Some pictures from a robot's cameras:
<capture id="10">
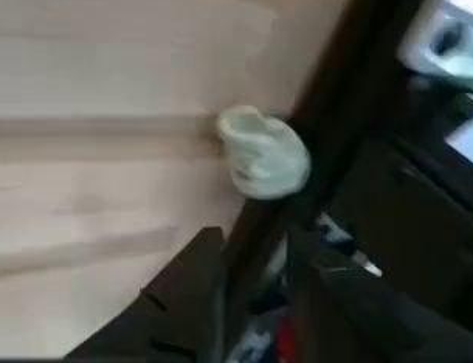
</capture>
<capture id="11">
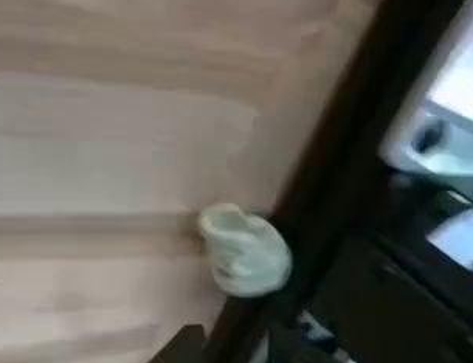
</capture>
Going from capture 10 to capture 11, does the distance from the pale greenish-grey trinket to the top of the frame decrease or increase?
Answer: Increase
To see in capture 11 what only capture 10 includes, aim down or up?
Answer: Down
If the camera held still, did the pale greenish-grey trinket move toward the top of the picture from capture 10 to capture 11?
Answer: No
